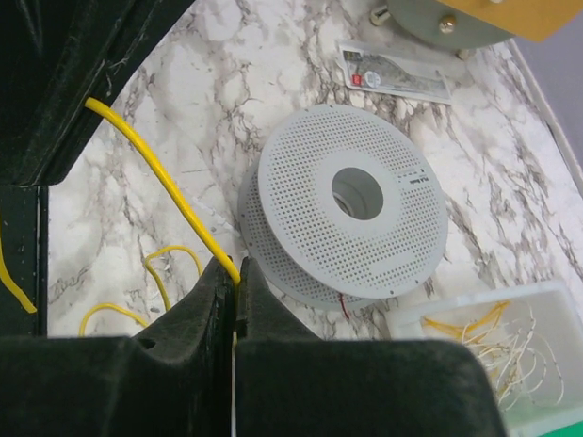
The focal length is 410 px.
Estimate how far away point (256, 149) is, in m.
0.45
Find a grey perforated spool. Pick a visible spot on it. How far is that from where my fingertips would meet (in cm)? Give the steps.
Where the fingertips would meet: at (238, 265), depth: about 14.9 cm
Grey perforated spool: at (351, 196), depth: about 43.9 cm
Forward = object depth - fingertip depth = 43.9 - 14.9 = 29.0 cm
Right of the fingertips: about 11.1 cm
Down from the fingertips: about -3.7 cm
Total distance = sqrt(forward^2 + right^2 + down^2) = sqrt(29.0^2 + 11.1^2 + (-3.7)^2) = 31.3 cm
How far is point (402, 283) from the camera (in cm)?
36.1
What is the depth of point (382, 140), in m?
0.42
